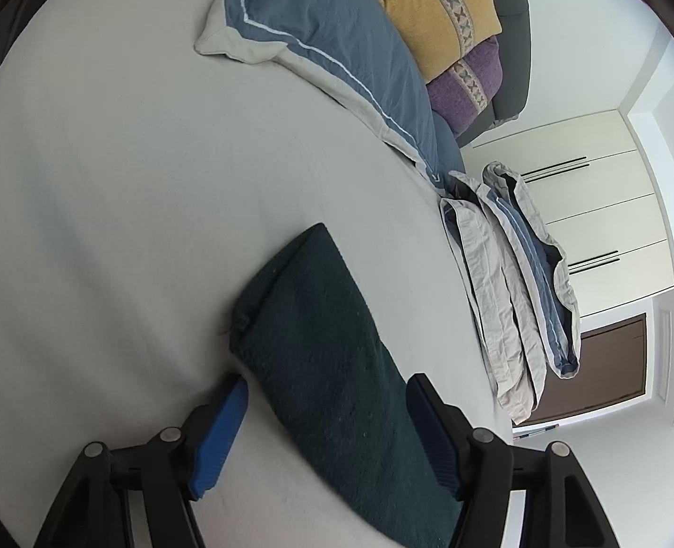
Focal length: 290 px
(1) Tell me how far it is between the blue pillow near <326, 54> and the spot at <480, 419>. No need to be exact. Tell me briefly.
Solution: ~0.71 m
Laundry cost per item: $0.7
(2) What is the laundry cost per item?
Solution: The laundry cost per item is $0.7.
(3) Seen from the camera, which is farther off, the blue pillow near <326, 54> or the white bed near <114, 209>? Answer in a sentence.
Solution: The blue pillow is further away.
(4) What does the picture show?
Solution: A gripper with blue pads reaches toward a folded dark green cloth on a pale bed, with pillows, folded bedding and a white wardrobe beyond.
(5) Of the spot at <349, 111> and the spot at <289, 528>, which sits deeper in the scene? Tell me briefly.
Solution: The spot at <349, 111>, I'd say.
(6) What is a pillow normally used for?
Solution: It is normally used to support the head while resting or sleeping.
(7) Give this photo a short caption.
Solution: Gripper reaching for dark cloth on bed
